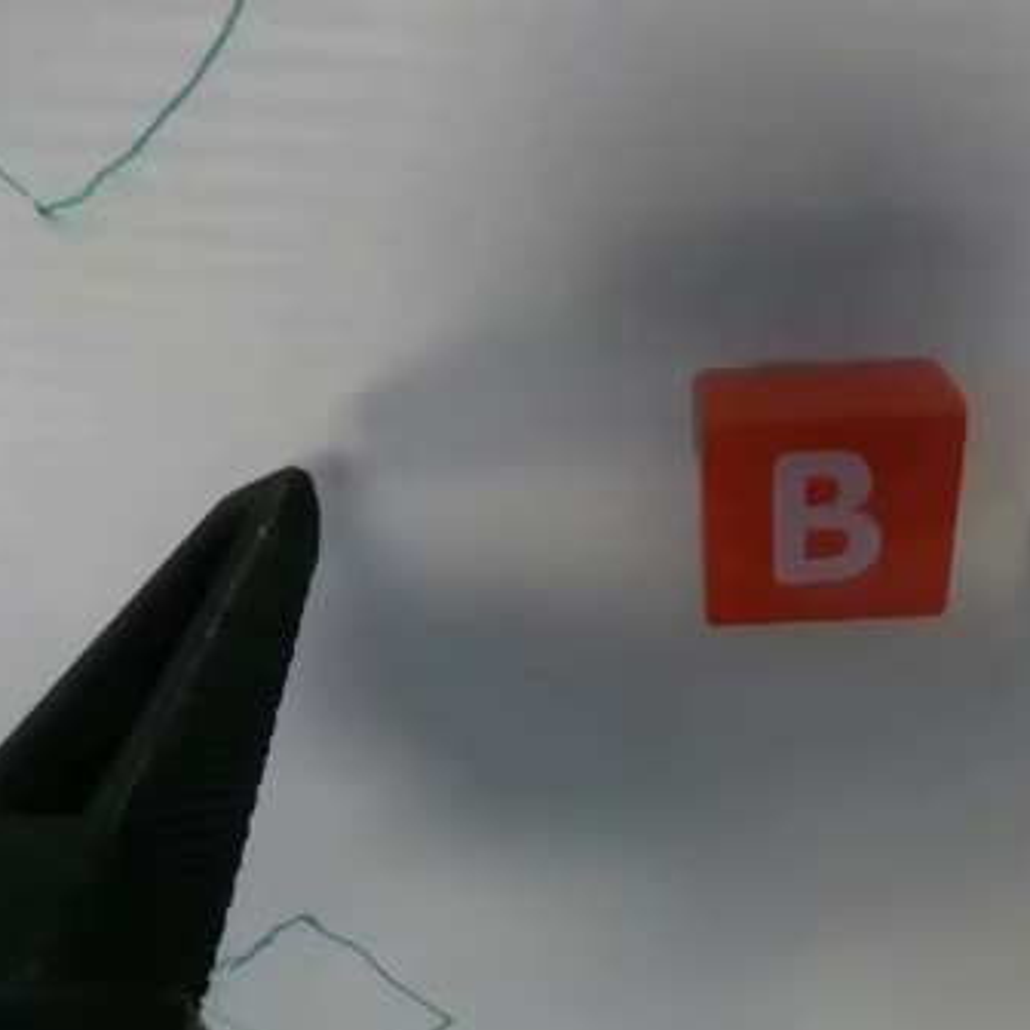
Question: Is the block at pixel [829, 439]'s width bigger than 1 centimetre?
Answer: Yes

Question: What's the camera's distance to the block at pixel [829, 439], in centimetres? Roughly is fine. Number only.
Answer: 11

